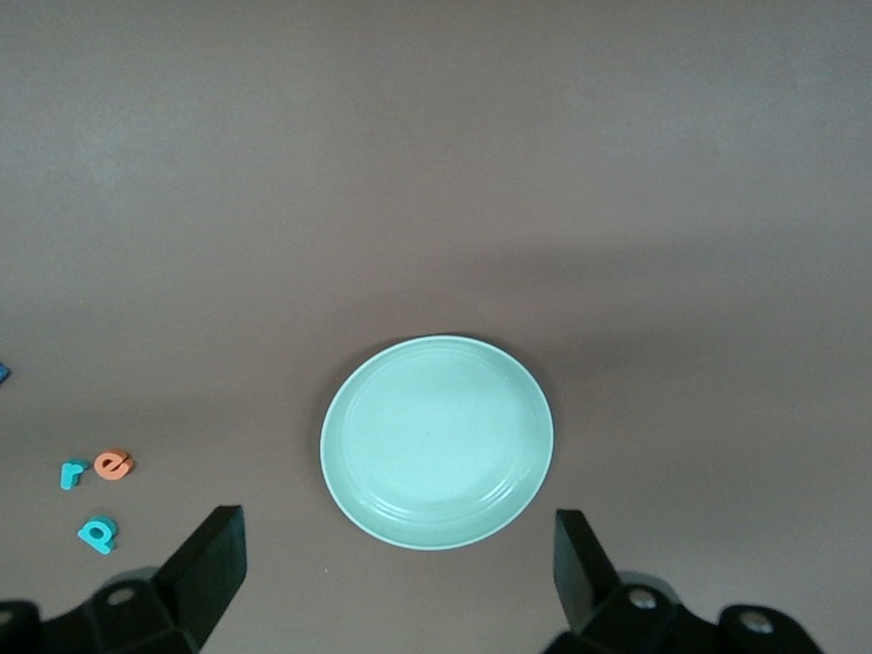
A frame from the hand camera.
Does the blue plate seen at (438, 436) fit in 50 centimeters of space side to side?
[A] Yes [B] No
[A]
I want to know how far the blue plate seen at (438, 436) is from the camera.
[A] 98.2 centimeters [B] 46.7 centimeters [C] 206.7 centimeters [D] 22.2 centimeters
[B]
